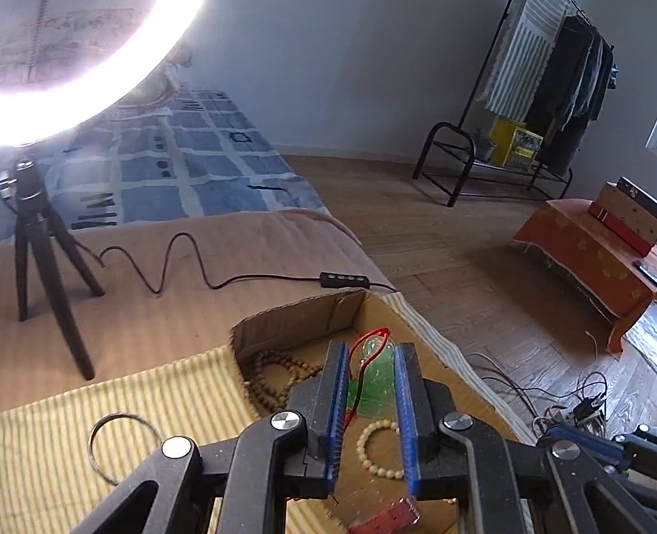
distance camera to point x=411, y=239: 1.4 m
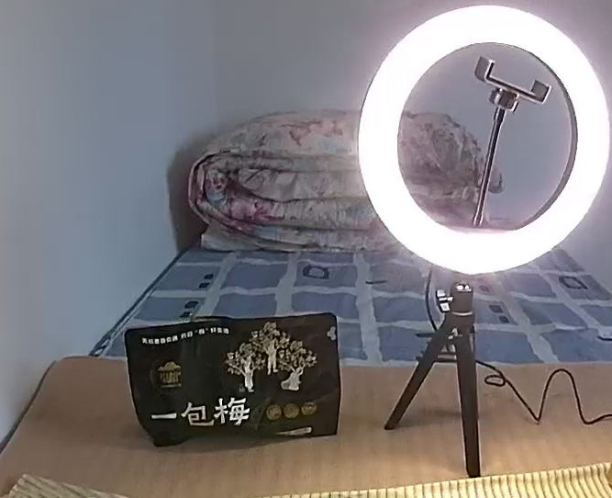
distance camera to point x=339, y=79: 1.7 m
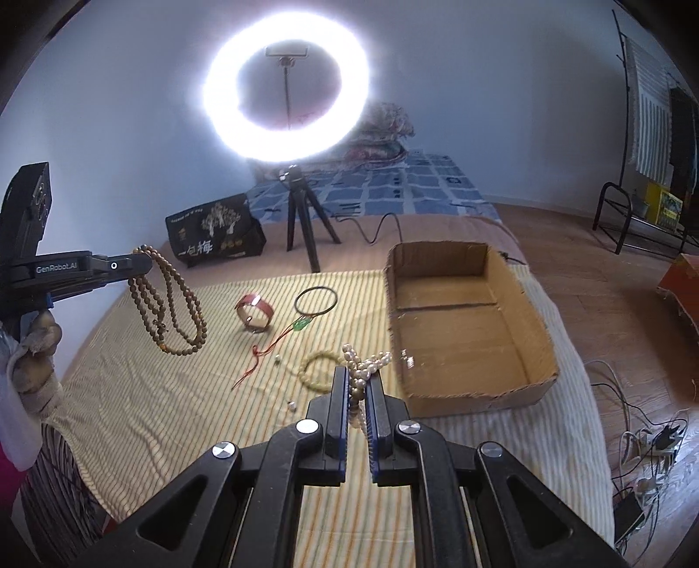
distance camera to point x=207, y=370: 0.3 m
